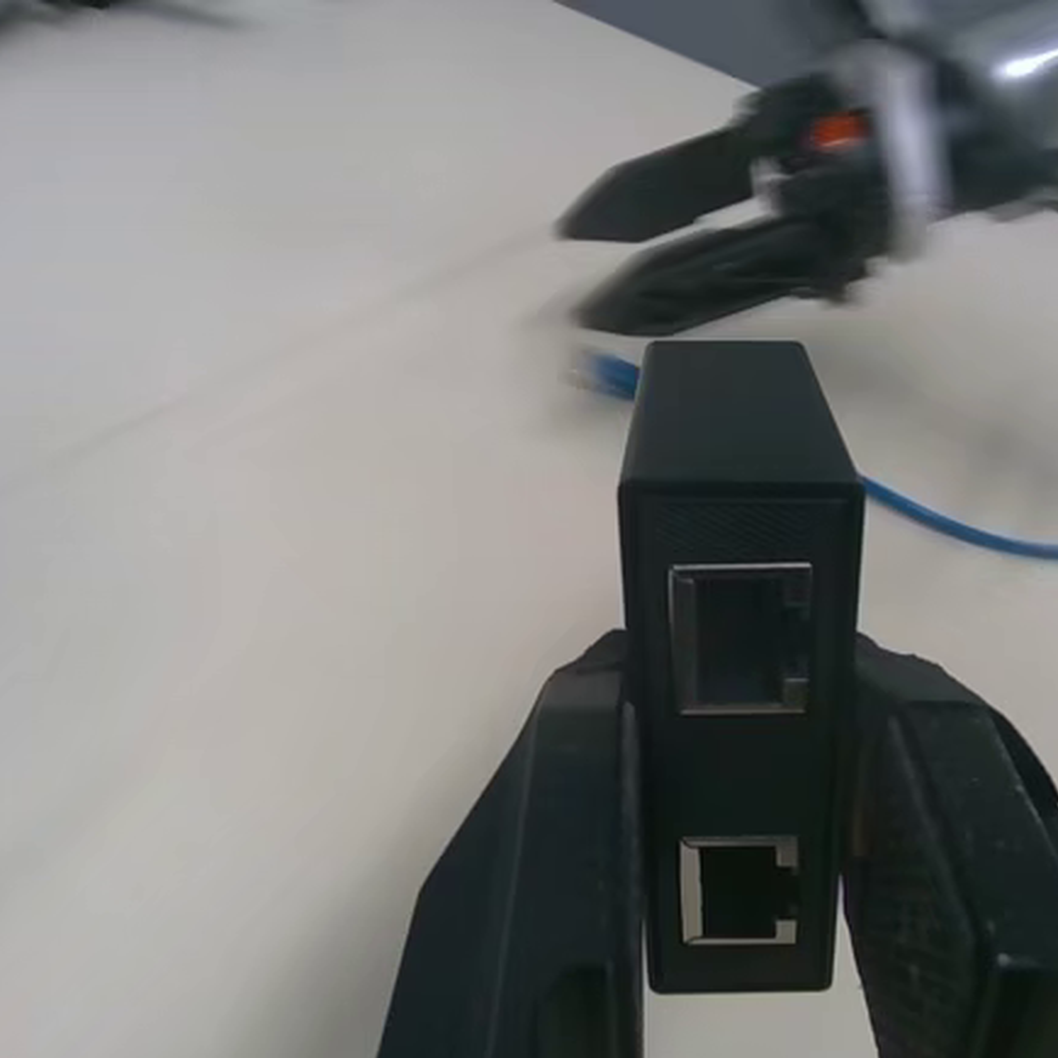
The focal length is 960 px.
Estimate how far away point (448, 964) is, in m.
0.060
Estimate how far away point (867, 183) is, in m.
0.272
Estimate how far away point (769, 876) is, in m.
0.085
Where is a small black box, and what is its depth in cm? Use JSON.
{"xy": [743, 497], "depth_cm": 7.6}
